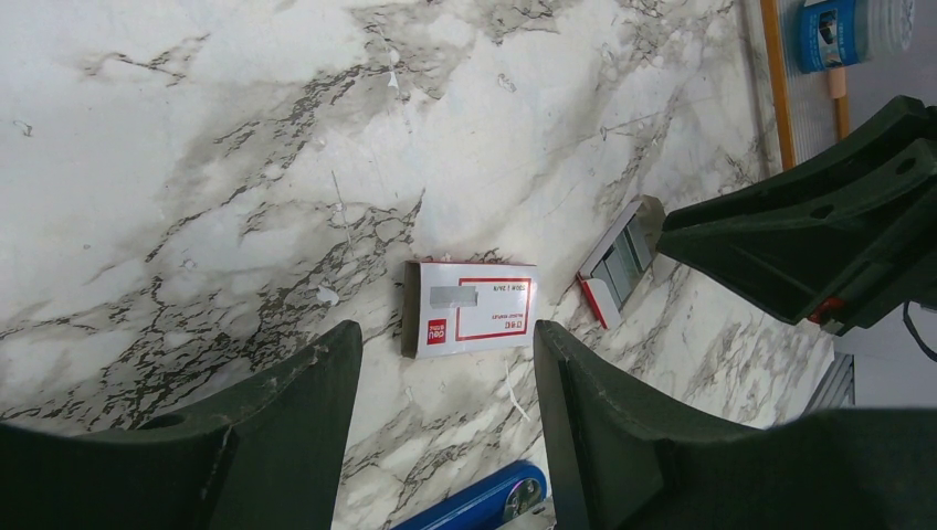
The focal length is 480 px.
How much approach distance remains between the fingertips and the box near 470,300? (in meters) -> 0.041 meters
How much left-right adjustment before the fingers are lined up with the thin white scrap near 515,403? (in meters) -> 0.029 meters right
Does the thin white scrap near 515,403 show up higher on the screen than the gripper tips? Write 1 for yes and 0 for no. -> 0
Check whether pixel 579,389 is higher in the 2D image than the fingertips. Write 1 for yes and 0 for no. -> 0
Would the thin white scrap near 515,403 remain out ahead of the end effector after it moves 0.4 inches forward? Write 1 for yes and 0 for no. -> 1
